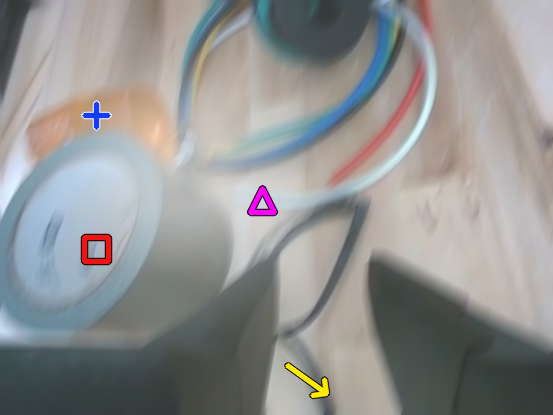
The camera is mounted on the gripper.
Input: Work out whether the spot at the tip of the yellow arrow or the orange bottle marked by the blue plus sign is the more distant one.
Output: the orange bottle marked by the blue plus sign
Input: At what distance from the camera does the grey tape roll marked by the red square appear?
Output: 23.9 cm
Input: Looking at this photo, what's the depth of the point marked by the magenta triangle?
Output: 23.3 cm
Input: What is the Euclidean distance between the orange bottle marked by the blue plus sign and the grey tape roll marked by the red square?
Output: 8.8 cm
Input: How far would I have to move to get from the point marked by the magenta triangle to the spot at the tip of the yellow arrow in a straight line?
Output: 11.4 cm
